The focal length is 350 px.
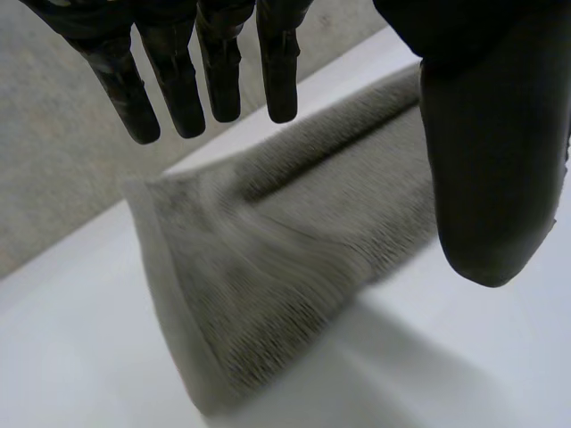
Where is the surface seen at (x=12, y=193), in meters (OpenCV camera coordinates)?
(-0.403, -0.034, 0.511)

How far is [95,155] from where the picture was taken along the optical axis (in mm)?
550

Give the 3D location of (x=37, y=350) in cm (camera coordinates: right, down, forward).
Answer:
(-23.5, 12.6, 32.6)

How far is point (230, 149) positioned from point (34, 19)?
12.29 inches

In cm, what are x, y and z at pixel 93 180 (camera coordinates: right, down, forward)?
(-30.9, -5.8, 55.8)

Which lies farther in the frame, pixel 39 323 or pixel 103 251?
pixel 103 251

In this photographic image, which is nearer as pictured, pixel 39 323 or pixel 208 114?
pixel 39 323

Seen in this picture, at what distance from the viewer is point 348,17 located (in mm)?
704

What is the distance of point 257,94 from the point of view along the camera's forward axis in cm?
65.3

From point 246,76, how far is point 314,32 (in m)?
0.168

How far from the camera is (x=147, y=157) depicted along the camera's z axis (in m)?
0.588

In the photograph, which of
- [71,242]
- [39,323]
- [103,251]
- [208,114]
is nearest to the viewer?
[39,323]

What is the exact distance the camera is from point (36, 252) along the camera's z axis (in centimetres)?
54.3

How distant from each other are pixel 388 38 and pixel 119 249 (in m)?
0.599

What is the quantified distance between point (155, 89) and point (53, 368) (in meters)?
0.433

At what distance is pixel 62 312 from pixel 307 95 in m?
0.461

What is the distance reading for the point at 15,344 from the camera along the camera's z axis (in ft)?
1.161

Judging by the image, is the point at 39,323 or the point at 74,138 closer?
the point at 39,323

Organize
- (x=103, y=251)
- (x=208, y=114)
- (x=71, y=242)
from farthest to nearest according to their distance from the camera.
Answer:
1. (x=208, y=114)
2. (x=71, y=242)
3. (x=103, y=251)

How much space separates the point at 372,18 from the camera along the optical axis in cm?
73.3

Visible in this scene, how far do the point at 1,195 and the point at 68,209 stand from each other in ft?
0.279

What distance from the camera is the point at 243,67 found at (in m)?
0.628

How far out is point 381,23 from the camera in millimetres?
747
